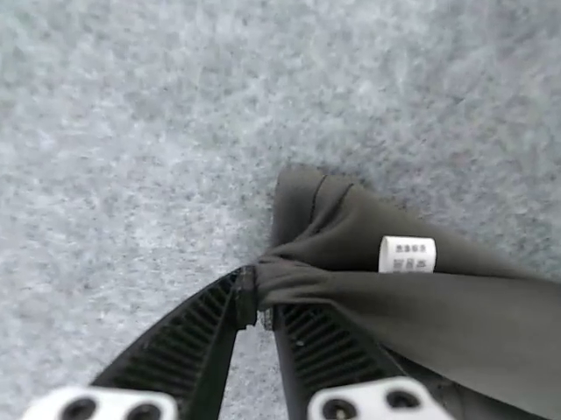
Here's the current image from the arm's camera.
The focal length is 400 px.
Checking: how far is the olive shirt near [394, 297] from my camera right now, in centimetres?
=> It's roughly 11 cm from the lens.
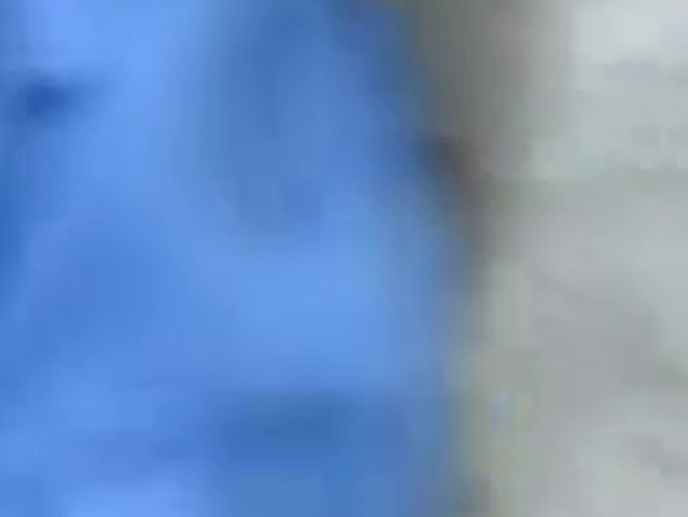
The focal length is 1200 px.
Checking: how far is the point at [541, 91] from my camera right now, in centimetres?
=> It's roughly 17 cm from the lens.
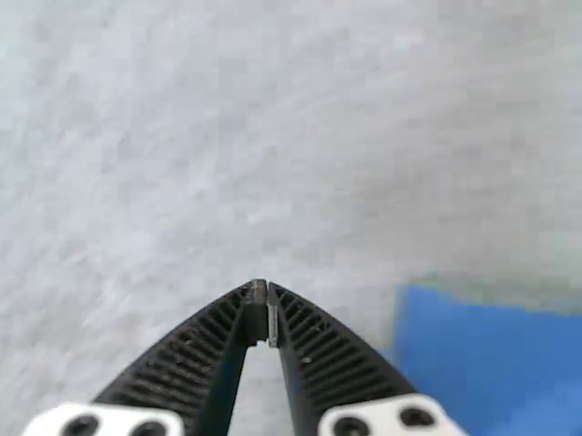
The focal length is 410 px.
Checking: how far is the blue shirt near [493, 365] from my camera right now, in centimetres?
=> It's roughly 20 cm from the lens.
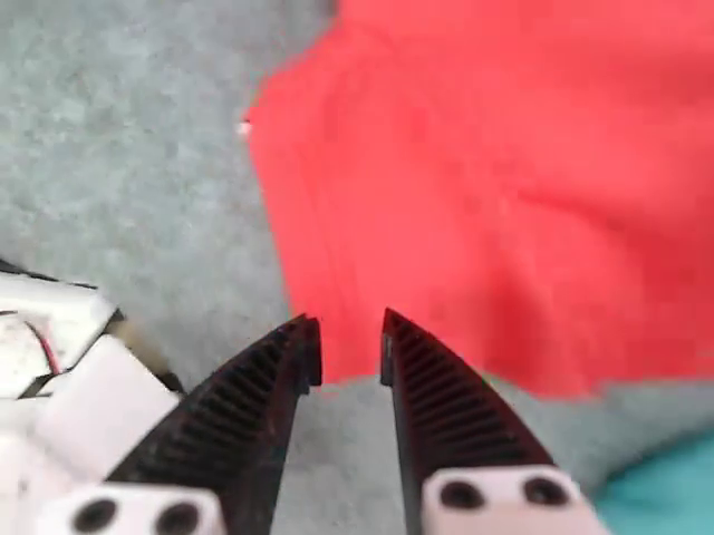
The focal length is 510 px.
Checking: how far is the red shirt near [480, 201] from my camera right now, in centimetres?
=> It's roughly 17 cm from the lens.
